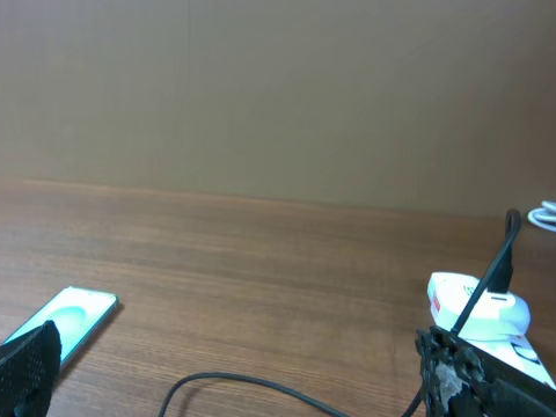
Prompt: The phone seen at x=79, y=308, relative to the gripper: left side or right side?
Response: left

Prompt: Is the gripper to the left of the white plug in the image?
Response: yep

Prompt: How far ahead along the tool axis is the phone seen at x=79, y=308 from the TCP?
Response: roughly 22.5 cm

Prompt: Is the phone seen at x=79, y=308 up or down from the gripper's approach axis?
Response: down

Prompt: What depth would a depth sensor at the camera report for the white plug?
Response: roughly 30.2 cm

